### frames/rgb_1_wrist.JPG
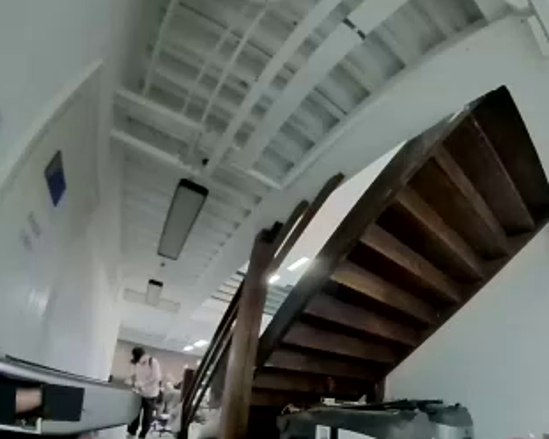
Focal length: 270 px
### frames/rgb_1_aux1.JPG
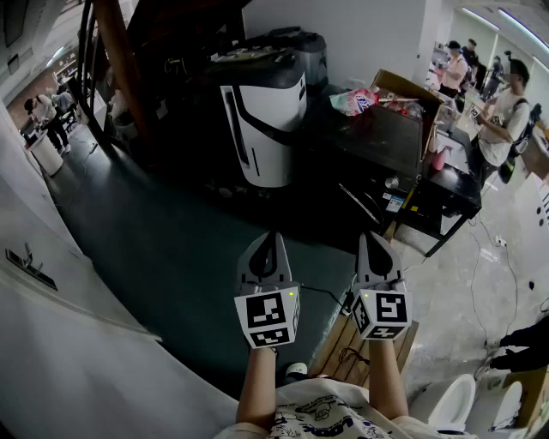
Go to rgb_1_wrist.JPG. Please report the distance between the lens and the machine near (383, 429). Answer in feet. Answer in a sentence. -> It's 2.5 ft away.
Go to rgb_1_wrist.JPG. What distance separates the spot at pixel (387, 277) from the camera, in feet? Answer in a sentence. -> It's roughly 5.8 ft from the lens.
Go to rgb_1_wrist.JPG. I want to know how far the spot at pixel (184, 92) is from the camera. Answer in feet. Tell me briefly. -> Looks like 5.9 ft.
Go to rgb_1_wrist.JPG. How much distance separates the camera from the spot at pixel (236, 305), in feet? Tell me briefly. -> 8.1 ft from the camera.
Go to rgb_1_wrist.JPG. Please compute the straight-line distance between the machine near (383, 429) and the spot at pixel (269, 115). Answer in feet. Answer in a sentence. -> The distance is about 5.3 ft.
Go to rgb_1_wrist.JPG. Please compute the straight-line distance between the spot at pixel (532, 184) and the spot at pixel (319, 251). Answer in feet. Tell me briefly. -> Somewhere around 5.4 ft.
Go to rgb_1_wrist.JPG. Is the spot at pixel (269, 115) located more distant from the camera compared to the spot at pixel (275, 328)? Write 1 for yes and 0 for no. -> 0
